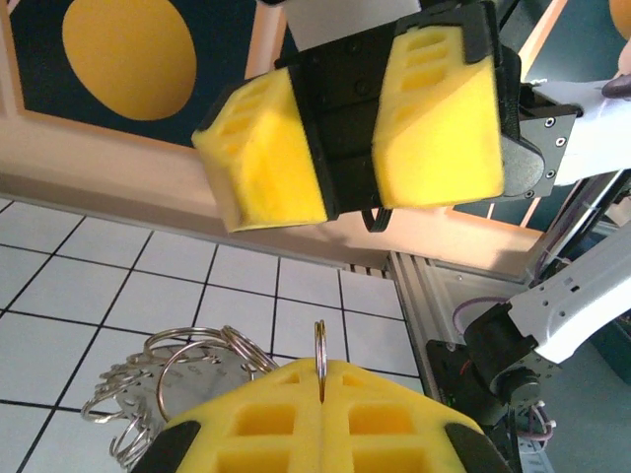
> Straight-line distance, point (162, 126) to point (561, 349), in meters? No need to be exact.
Close to 0.59 m.
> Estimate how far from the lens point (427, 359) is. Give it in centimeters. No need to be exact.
Somewhere near 54 cm.
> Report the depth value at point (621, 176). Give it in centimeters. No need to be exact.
62 cm.
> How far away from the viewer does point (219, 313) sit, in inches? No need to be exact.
The camera is 20 in from point (219, 313).
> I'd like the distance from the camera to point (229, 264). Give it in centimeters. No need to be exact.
59 cm from the camera.
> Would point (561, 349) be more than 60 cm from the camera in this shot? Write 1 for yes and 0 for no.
0
